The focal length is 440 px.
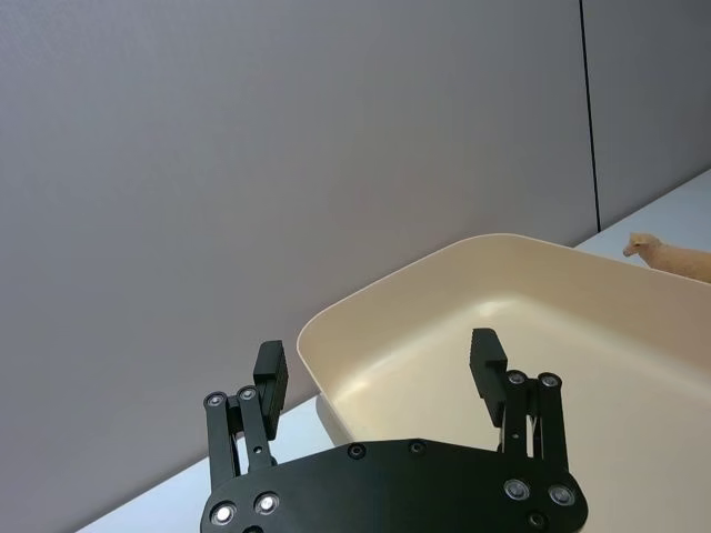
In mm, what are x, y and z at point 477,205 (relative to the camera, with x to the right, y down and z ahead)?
(127, -57, 464)

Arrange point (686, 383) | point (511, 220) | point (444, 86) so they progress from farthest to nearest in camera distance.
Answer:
point (511, 220), point (444, 86), point (686, 383)

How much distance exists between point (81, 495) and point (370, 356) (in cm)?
26.2

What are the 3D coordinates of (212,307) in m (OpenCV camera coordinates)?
(-0.119, 0.039, 0.361)

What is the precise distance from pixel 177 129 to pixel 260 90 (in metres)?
0.070

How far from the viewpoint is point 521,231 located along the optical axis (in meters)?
0.500

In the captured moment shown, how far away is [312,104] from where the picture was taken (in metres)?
0.360

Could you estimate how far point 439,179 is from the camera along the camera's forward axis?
0.434 metres

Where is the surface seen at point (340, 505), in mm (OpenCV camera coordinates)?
(-4, 62, 110)

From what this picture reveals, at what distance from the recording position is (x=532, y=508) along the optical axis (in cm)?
10.6

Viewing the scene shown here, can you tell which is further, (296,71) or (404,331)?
(404,331)

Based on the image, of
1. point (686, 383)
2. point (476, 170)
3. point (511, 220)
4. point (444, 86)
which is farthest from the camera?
point (511, 220)

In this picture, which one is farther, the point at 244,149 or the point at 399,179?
the point at 399,179

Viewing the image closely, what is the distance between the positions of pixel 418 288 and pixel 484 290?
0.080m

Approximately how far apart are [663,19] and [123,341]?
67.7 centimetres

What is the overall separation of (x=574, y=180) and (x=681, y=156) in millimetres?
216

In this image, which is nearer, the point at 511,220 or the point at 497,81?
the point at 497,81

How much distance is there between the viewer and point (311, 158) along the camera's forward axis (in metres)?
0.371

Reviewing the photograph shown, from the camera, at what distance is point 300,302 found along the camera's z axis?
0.397m

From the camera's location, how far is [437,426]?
34.4 centimetres

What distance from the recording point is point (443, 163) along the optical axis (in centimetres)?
43.2

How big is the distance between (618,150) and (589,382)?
336 millimetres

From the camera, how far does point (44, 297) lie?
0.305 meters
